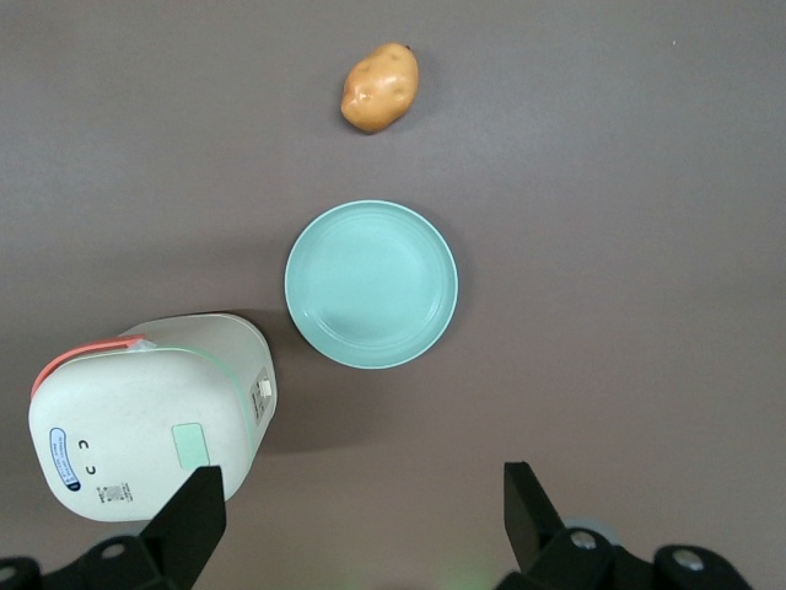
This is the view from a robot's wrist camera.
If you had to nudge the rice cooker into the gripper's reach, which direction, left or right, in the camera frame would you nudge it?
Right
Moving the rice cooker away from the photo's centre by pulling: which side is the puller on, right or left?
Left
